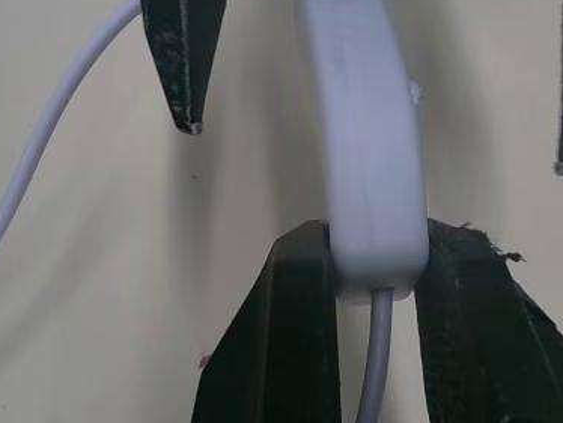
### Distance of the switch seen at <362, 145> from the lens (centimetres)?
8.1 cm.

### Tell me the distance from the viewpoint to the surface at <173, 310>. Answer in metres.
Around 0.162 m.

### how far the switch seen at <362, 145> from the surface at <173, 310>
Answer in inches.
Just about 3.8 in.

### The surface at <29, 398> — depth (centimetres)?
Its depth is about 15.5 cm.

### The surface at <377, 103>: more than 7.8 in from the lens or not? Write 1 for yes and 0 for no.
0

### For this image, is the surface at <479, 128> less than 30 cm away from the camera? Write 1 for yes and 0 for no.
1

